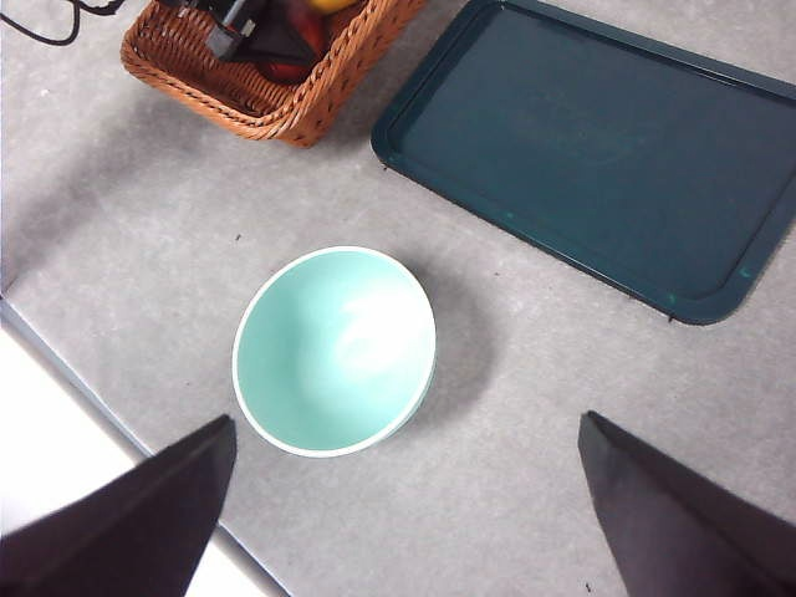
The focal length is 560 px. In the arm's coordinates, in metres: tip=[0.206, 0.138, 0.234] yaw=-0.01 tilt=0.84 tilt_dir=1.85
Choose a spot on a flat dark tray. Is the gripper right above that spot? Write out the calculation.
Flat dark tray: at (597, 138)
Going straight down, the gripper lands at: (524, 506)
Offset right in the picture ≈ 0.067 m
Offset up in the picture ≈ 0.224 m
Picture right, in the arm's axes = (cos(yaw), sin(yaw)) = (cos(-0.01), sin(-0.01)) = (1.000, -0.010)
Picture up, in the arm's axes = (-sin(yaw), cos(yaw)) = (0.010, 1.000)
Move = offset right * picture right + offset up * picture up = 0.067 * (1.000, -0.010) + 0.224 * (0.010, 1.000) = (0.069, 0.223) m
Goal = tip + move = (0.206, 0.138) + (0.069, 0.223) = (0.275, 0.361) m
Length of the move = sqrt(0.069^2 + 0.223^2) = 0.233 m
Lined up (within 0.02 m)? 0.233 >= 0.02, so no
